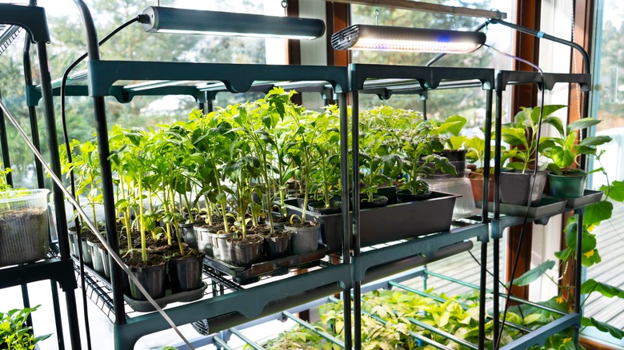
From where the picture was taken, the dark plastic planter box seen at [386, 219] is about 2123 mm away.
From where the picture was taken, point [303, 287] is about 1875 mm away.
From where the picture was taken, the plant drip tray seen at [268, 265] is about 1847 mm away.
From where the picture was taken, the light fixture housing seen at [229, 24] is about 1782 mm away.
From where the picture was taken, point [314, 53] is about 2993 mm away.
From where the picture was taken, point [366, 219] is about 2084 mm away.
